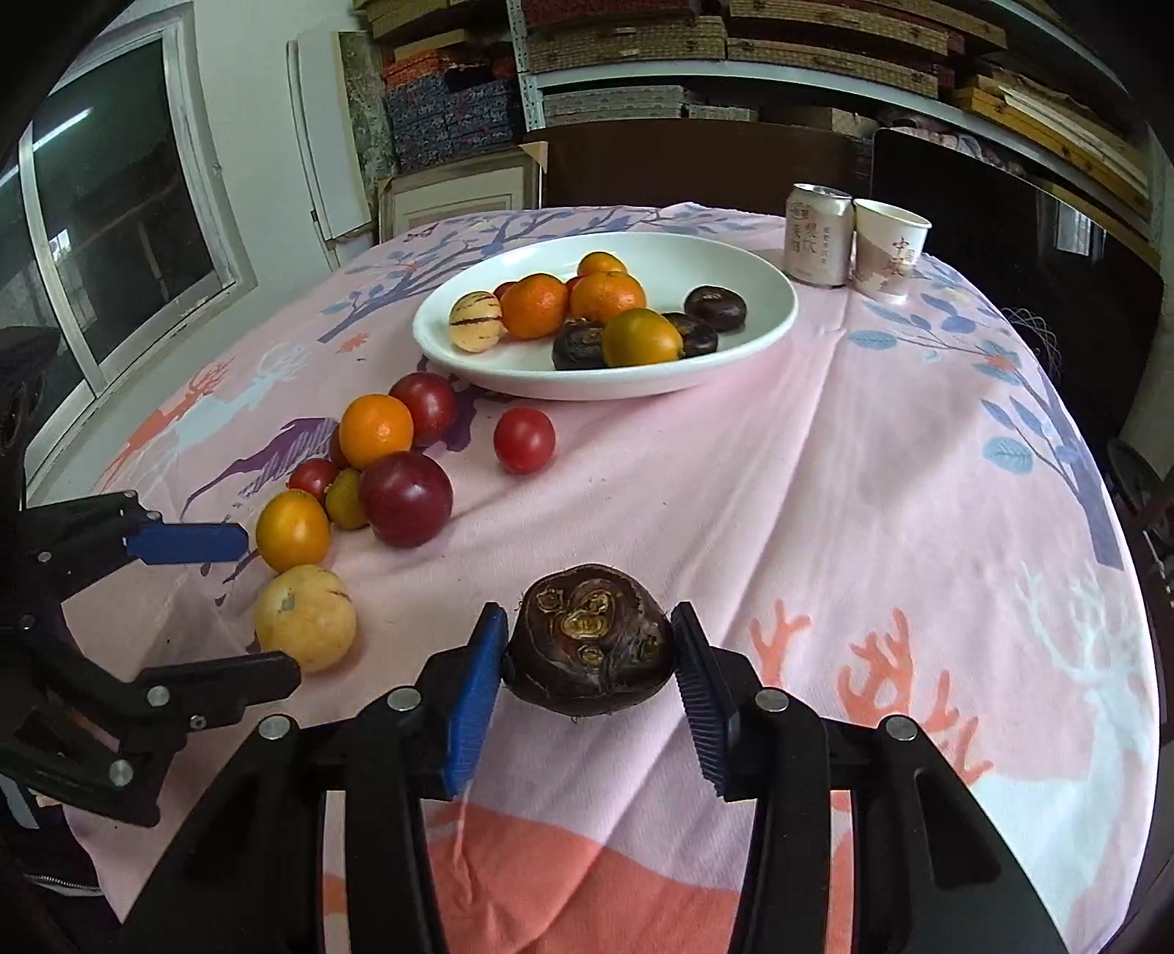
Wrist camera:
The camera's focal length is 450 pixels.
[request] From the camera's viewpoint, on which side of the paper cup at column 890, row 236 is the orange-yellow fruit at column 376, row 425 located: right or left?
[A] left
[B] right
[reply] [A] left
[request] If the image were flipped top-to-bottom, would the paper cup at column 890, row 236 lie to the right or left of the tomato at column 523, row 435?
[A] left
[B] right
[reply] [B] right
